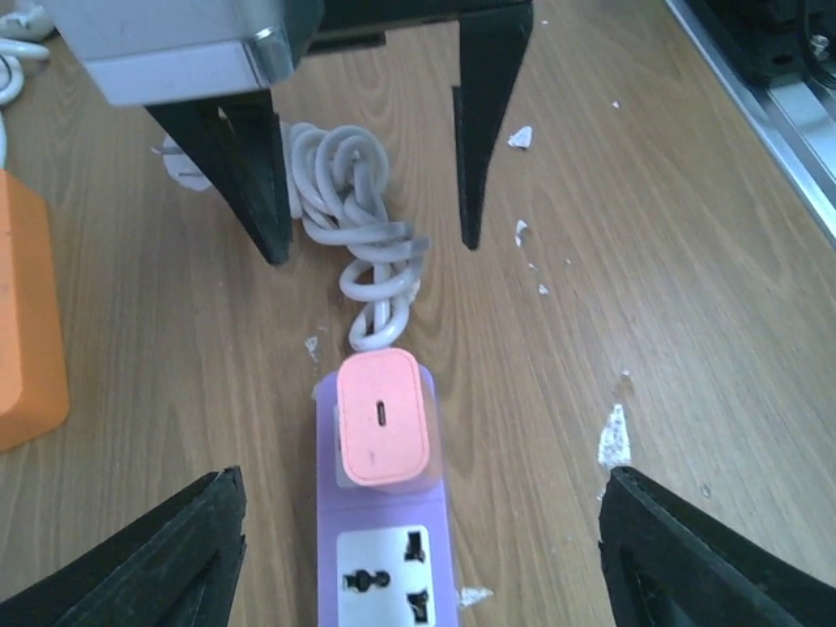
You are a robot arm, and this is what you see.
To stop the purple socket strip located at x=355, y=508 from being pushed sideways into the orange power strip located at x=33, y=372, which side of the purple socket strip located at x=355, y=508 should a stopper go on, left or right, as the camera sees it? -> left
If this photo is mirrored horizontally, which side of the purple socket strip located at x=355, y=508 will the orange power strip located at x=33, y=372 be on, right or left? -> right
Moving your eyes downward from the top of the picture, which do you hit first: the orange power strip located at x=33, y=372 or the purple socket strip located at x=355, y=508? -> the orange power strip
